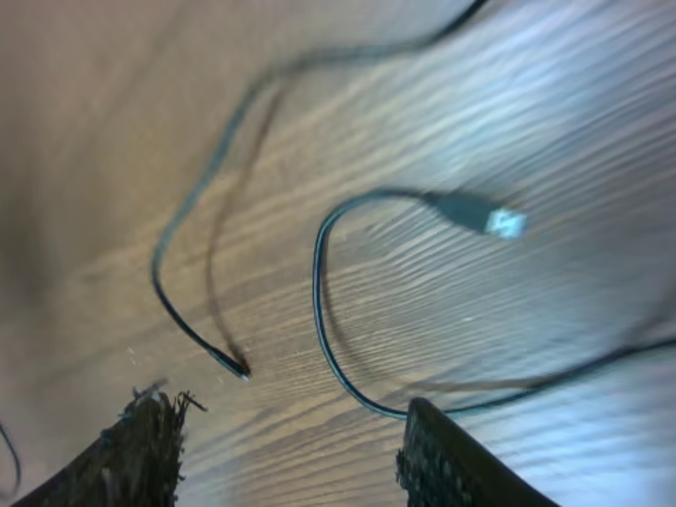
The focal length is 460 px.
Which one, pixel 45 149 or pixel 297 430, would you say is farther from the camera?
pixel 45 149

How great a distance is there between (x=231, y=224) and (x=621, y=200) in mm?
219

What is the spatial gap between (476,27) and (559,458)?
0.737 feet

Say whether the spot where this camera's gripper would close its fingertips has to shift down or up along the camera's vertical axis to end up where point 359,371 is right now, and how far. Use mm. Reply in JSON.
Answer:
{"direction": "down", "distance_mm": 40}

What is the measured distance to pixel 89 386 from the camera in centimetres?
43.0

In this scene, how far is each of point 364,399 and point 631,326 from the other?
15.2 cm

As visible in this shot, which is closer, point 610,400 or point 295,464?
point 610,400

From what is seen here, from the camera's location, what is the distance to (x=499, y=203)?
0.767ft

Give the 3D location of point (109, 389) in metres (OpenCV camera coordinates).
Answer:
(-0.218, 0.130, 0.416)

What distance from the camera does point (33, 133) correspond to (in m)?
0.370

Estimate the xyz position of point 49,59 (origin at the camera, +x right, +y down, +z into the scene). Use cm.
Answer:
(-22.8, -15.3, 33.9)

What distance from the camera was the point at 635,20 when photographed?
19.5 centimetres

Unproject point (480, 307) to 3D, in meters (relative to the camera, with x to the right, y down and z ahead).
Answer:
(0.075, 0.029, 0.251)

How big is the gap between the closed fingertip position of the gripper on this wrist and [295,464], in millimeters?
274

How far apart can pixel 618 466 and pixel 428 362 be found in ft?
0.341

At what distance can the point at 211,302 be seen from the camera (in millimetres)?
332

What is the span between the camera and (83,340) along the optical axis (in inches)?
16.32

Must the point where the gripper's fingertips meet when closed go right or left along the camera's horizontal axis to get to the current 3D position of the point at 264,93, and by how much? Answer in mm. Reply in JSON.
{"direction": "left", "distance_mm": 36}

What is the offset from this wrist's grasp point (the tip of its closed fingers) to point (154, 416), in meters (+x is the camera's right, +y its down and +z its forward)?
(-0.024, -0.006, -0.017)

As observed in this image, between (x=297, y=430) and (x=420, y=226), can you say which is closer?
(x=420, y=226)

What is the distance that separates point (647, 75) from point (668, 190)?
1.93 inches

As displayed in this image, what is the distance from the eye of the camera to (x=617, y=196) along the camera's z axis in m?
0.213

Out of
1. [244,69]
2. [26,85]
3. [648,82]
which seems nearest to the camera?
[648,82]

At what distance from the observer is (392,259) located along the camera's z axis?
26.5cm

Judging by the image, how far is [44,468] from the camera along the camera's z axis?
51.8 cm

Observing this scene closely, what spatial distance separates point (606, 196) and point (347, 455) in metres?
0.224

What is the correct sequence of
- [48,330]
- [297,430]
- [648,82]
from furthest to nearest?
[48,330] > [297,430] > [648,82]
